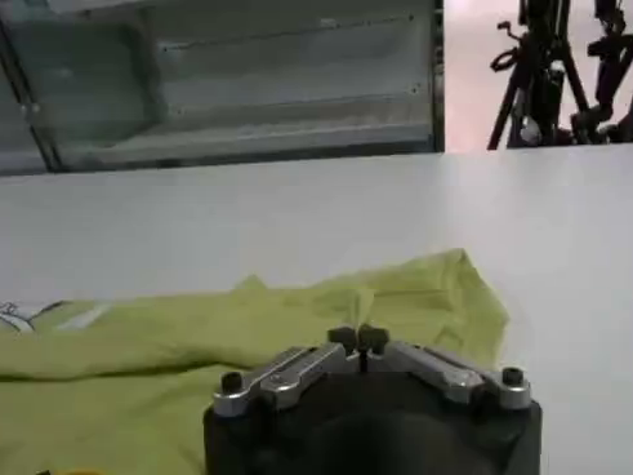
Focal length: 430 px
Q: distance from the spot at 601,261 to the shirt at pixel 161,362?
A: 11.7 inches.
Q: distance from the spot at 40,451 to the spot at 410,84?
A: 49.4 inches.
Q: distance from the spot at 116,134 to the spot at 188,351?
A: 48.1 inches.
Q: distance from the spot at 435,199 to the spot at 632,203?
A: 6.8 inches.
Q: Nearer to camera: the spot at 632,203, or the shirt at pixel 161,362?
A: The shirt at pixel 161,362.
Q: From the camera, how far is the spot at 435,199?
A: 16.6 inches.
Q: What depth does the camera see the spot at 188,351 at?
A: 10.0 inches.
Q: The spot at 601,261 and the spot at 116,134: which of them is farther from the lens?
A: The spot at 116,134.
